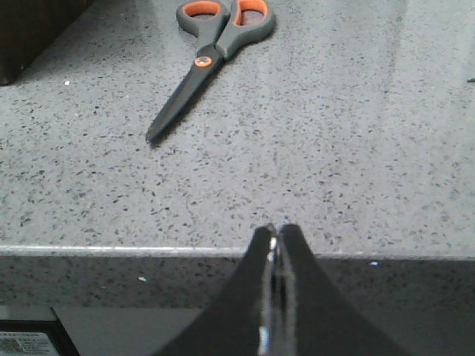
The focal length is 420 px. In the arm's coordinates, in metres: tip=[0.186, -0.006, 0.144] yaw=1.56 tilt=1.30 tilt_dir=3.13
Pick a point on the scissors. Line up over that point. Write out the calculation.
Scissors: at (212, 56)
Going straight down, the gripper lands at: (282, 330)
Offset right in the image ≈ -0.040 m
Offset up in the image ≈ 0.185 m
Image right, in the arm's axes = (cos(yaw), sin(yaw)) = (cos(1.56), sin(1.56)) = (0.011, 1.000)
Image up, in the arm's axes = (-sin(yaw), cos(yaw)) = (-1.000, 0.011)
Move = offset right * image right + offset up * image up = -0.040 * (0.011, 1.000) + 0.185 * (-1.000, 0.011) = (-0.185, -0.038) m
Goal = tip + move = (0.186, -0.006) + (-0.185, -0.038) = (0.001, -0.044) m
Length of the move = sqrt((-0.185)^2 + (-0.038)^2) = 0.189 m
Already lined up (within 0.02 m)? 0.189 >= 0.02, so no
